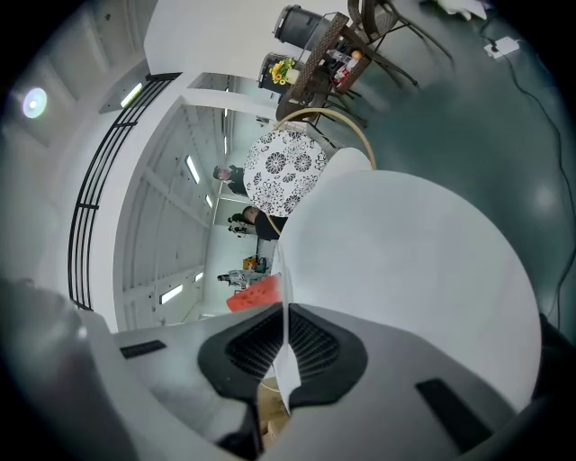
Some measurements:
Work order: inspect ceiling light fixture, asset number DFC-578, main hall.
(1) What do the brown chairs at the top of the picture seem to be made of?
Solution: Woven wicker or rattan
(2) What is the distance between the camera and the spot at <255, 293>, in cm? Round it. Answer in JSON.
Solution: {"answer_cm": 13}
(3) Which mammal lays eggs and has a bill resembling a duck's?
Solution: The platypus
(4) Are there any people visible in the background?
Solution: Yes, a few people can be seen in the background.
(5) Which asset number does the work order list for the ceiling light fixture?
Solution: The asset number listed is DFC-578.
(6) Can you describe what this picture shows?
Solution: A fisheye view, turned on its side, shows a gripper with black ridged fingers by a round white table in a large white hall, with chairs, yellow flowers and people in the background.
